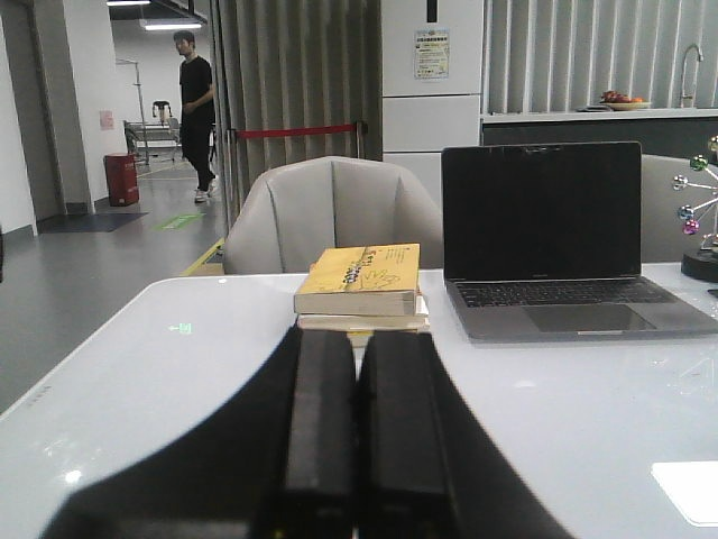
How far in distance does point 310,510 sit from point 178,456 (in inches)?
0.71

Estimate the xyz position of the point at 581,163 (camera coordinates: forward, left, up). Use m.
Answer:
(0.832, -0.333, 0.122)

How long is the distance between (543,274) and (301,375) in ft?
2.640

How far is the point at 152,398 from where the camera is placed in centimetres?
55.7

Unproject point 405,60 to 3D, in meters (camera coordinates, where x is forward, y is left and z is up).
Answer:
(3.192, -0.264, 1.066)

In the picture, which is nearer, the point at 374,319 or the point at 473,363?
the point at 473,363

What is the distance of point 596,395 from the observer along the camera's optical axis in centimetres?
53.2

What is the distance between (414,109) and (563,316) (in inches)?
106.42

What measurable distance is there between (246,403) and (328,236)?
3.760 ft

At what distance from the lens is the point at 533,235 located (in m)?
0.842

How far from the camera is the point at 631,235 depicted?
0.842 m

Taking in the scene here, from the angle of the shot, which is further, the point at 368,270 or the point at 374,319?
the point at 368,270

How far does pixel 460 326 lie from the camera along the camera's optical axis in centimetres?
70.2

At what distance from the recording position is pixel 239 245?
3.604ft

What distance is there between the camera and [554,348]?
0.632m

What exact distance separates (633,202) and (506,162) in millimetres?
201

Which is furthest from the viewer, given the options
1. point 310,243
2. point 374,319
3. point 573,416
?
point 310,243

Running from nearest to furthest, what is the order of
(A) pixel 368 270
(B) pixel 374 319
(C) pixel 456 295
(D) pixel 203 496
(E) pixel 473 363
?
(D) pixel 203 496 → (E) pixel 473 363 → (B) pixel 374 319 → (A) pixel 368 270 → (C) pixel 456 295

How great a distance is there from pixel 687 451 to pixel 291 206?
0.891 meters

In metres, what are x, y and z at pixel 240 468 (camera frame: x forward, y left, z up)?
(0.070, 0.015, -0.028)

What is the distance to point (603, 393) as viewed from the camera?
534 millimetres

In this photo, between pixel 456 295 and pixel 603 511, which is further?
pixel 456 295

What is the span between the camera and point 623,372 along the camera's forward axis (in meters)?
0.574
